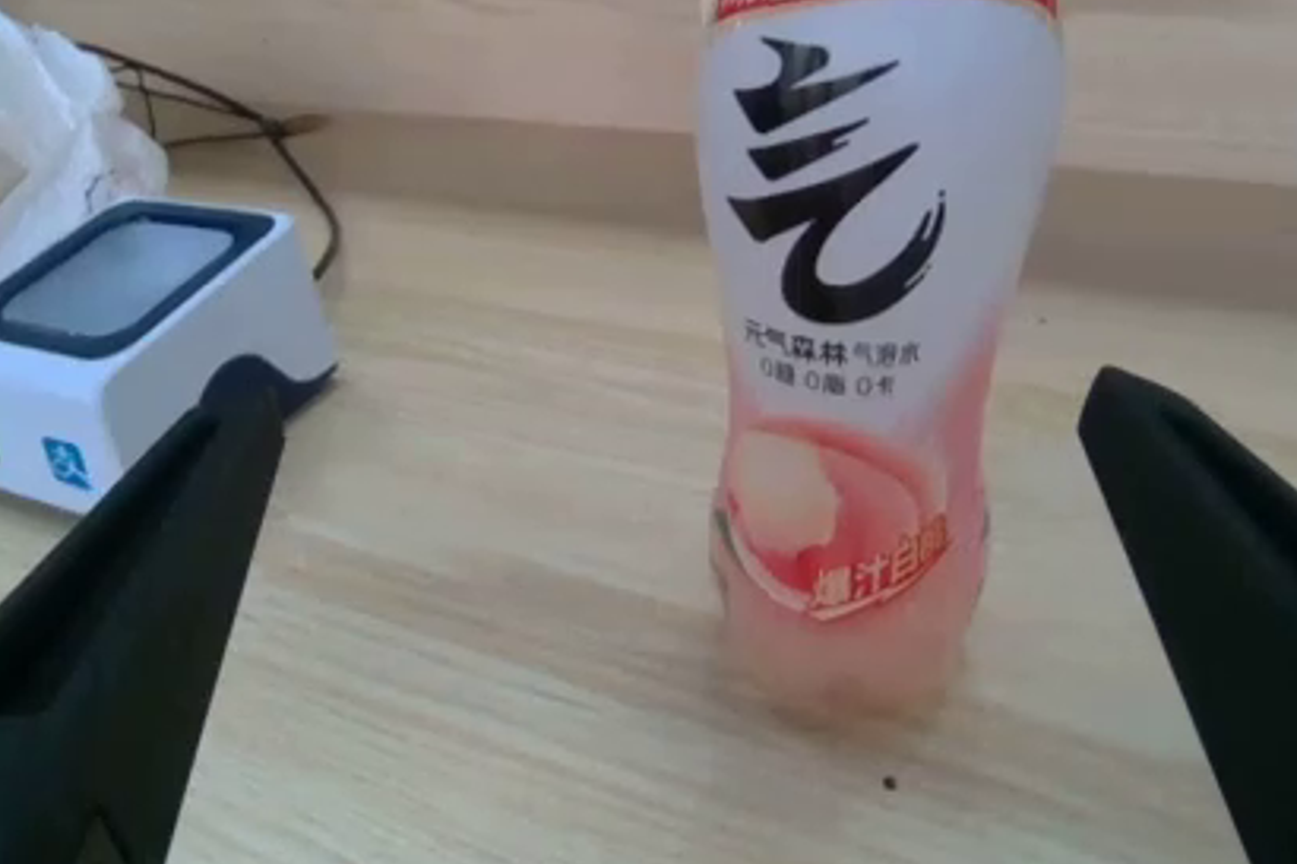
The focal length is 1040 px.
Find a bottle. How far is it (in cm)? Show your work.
Position in the image: (874, 324)
Edges: (722, 300), (1010, 300)
Size in the image = 1010 - 722 = 288 px
Real size ≈ 5.4 cm
Distance from the camera = focal length × real size / size in the image = 1040 × 5.4 / 288 = 19.5 cm
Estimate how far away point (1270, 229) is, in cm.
44.3
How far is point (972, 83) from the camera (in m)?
0.164
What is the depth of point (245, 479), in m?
0.109
